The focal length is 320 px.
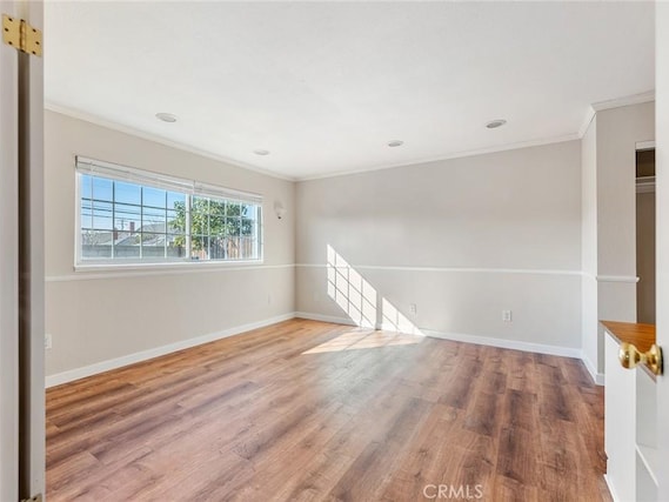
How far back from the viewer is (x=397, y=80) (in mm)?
2298

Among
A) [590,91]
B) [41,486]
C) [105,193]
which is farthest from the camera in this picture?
[105,193]

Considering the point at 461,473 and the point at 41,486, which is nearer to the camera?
the point at 41,486

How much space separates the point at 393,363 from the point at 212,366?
1.79 meters

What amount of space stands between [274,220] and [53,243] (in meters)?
2.79

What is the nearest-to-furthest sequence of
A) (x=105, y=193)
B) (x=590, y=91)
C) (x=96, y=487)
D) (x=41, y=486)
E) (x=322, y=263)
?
(x=41, y=486) < (x=96, y=487) < (x=590, y=91) < (x=105, y=193) < (x=322, y=263)

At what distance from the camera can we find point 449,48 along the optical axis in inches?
76.6

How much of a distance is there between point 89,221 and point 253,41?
230 cm

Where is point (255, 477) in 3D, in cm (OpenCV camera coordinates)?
(-40, 115, 163)

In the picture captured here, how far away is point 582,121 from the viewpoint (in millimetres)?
3106

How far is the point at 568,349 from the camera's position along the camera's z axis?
3473 millimetres

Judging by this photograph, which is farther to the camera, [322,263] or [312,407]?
[322,263]

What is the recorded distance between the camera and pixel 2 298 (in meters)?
0.61

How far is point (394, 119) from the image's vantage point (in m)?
2.99

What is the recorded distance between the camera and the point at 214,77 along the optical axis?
7.26ft

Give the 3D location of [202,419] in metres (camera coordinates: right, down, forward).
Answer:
(-0.90, 1.15, 2.18)

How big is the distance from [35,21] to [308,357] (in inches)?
126

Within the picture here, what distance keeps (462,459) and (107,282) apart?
320 centimetres

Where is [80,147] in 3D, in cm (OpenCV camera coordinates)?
(-225, -92, 280)

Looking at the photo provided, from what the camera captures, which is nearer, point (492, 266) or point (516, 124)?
point (516, 124)

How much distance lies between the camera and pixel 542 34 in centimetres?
183

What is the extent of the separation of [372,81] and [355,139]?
1.23 m

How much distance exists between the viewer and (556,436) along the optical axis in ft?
6.63
